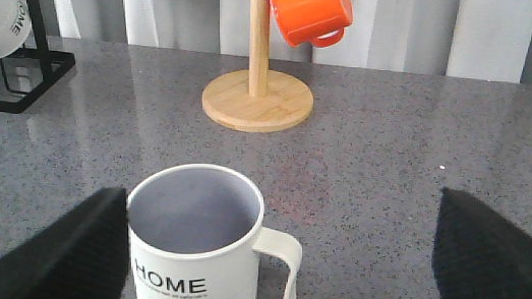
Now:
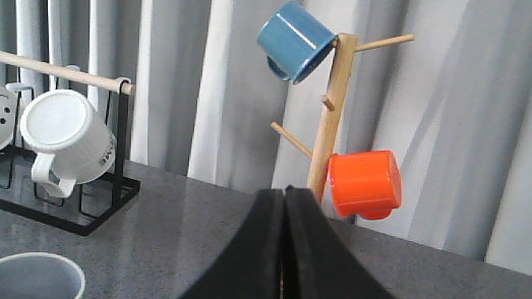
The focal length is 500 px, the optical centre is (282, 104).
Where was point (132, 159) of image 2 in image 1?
[63, 35]
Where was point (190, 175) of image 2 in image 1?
[131, 42]
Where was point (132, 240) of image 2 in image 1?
[74, 110]
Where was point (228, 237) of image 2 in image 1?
[179, 93]
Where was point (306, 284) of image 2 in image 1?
on the gripper
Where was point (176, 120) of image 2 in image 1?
out of view
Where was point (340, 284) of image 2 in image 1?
on the gripper
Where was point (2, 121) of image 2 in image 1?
out of view
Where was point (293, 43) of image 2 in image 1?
out of view
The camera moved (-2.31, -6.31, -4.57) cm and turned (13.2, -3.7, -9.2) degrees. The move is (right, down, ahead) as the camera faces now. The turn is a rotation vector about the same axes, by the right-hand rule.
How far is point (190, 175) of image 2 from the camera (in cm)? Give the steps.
Same point in image 1: (131, 42)
Lens distortion: small
Without the rotation = (131, 42) rotated by (-13.2, 3.7, 9.2) degrees = (169, 137)
Disparity in y = 137 - 175 = -38 px
Pixels from centre = 137 - 104 = 33 px
Depth = (focal length * move down - pixels from centre * move ahead) / disparity = (500 * (-6.31) - 33 * (-4.57)) / (-38) = (-3155 - (-150.81)) / (-38) = -3004.19 / (-38) = 79.1 cm
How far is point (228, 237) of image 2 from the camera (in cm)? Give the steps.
Same point in image 1: (179, 93)
Lens distortion: small
Without the rotation = (179, 93) rotated by (-13.2, 3.7, 9.2) degrees = (205, 195)
Disparity in y = 195 - 237 = -42 px
Pixels from centre = 195 - 104 = 91 px
Depth = (focal length * move down - pixels from centre * move ahead) / disparity = (500 * (-6.31) - 91 * (-4.57)) / (-42) = (-3155 - (-415.87)) / (-42) = -2739.13 / (-42) = 65.2 cm
